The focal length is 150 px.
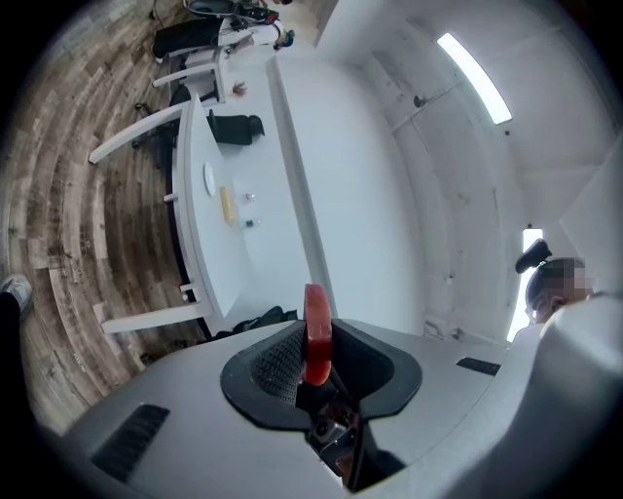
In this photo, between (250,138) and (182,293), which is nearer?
(182,293)

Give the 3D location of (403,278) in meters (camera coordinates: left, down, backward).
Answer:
(-1.266, 0.437, -1.876)

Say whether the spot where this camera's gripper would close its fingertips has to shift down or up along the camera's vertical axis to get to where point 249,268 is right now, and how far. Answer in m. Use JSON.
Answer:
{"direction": "down", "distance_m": 0.142}

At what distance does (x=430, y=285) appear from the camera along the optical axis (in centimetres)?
190.8

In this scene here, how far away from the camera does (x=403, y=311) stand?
1.919 metres

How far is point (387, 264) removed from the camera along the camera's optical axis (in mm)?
1774

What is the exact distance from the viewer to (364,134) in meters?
1.621

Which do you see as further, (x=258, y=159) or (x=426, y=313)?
(x=426, y=313)

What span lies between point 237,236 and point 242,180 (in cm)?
67.7

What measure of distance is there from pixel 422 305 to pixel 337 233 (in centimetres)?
203.2

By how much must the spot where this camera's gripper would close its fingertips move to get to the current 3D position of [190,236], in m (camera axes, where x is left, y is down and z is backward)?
(0.421, -0.090, -0.297)

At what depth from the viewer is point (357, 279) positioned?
5.395ft

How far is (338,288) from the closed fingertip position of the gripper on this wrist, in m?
1.539

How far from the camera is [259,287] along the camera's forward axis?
143.8cm

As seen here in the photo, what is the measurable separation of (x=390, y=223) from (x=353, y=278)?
86.1cm

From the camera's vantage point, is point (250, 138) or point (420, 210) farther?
point (420, 210)

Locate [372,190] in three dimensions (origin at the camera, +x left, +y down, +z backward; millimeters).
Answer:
(-710, -694, -1660)

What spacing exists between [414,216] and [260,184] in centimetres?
209.8

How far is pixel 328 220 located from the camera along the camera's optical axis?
4.930ft

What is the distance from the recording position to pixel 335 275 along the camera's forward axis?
155.3 cm

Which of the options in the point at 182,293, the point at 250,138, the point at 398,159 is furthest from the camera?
the point at 398,159

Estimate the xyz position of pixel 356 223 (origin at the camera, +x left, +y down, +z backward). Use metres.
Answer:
(-0.481, -0.267, -1.608)

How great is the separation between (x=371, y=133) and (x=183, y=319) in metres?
2.560

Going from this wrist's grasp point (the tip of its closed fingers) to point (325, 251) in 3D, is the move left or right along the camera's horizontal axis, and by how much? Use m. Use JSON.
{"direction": "right", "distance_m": 0.112}

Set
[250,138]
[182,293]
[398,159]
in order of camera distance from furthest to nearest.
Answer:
[398,159] → [250,138] → [182,293]

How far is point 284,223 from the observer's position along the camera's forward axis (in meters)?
1.507

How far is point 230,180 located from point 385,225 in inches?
70.57
